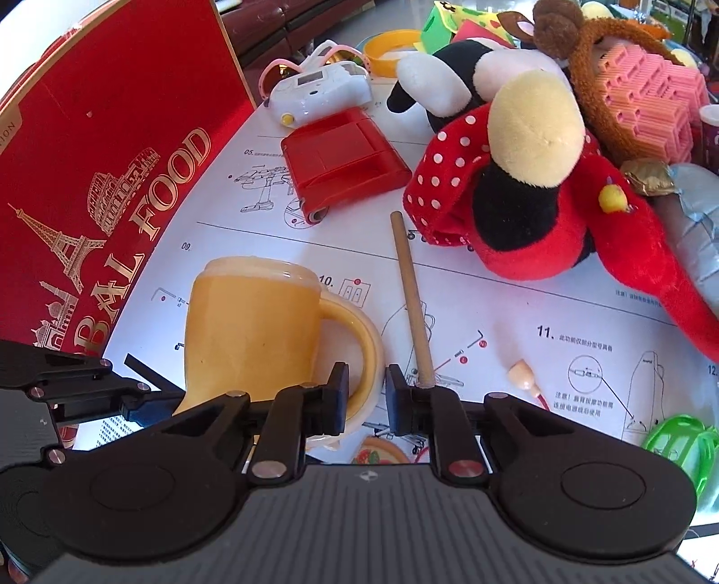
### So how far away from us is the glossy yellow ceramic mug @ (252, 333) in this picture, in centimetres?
12.6

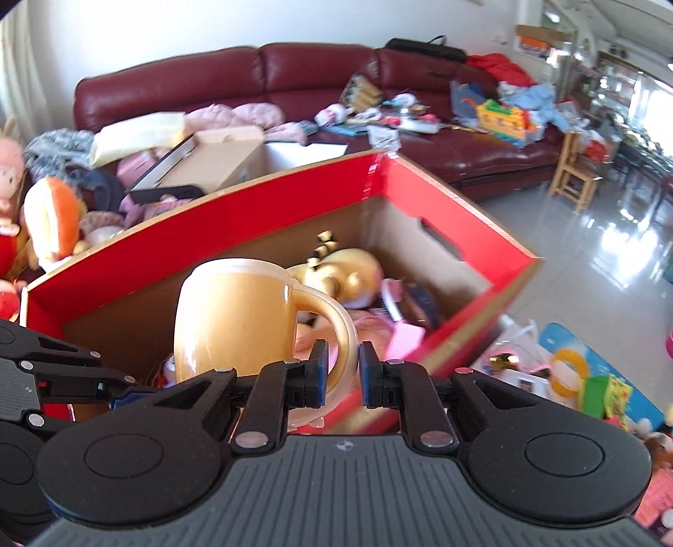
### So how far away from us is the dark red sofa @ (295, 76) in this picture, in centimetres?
134.9

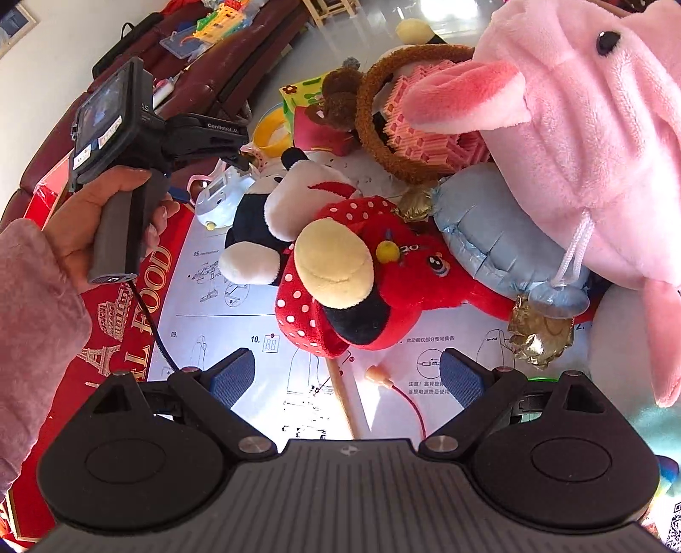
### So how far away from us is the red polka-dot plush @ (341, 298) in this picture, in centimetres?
14.7

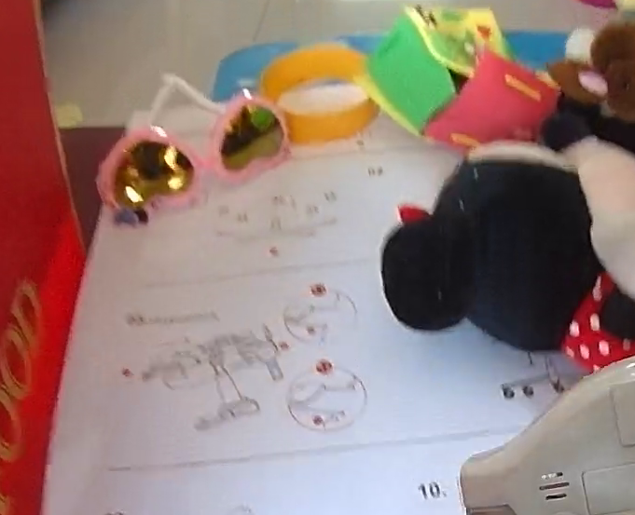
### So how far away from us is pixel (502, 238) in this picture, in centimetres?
26.1

